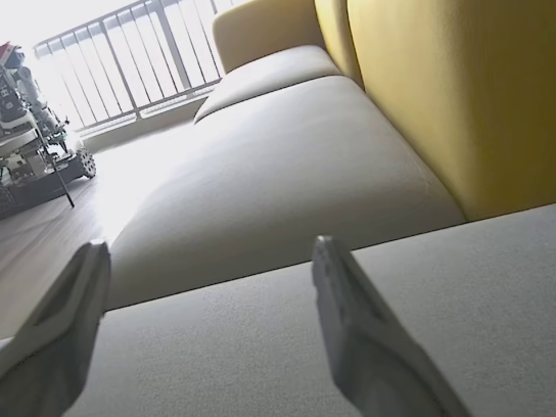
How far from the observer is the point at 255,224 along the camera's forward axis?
2.397 feet

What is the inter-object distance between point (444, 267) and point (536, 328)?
0.340ft

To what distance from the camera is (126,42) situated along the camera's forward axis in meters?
3.20

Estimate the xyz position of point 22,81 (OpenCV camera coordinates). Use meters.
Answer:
(-1.351, -0.675, 2.515)

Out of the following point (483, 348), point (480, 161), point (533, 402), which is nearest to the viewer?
point (533, 402)

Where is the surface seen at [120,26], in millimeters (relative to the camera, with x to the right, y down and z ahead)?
(-1022, -1195, 3153)

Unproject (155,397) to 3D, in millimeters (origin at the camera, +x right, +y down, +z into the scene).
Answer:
(-95, 147, 398)

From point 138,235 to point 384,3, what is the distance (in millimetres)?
567

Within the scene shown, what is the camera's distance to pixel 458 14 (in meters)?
0.56

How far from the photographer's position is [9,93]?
2.46 m

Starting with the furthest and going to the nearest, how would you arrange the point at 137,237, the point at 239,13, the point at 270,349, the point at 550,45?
the point at 239,13 → the point at 137,237 → the point at 550,45 → the point at 270,349

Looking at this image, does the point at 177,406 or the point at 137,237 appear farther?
the point at 137,237

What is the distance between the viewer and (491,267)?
1.427ft

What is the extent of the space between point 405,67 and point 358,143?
0.465 feet

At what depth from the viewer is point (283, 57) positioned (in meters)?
2.10

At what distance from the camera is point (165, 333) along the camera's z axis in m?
0.48

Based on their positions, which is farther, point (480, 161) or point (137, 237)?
point (137, 237)

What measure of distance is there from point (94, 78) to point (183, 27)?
2.357 ft

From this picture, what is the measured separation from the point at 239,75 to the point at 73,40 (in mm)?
1696

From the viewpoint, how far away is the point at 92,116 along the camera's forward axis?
3.41m

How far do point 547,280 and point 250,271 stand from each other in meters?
0.38

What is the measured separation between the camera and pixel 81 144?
9.224 ft

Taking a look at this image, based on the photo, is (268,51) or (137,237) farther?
(268,51)
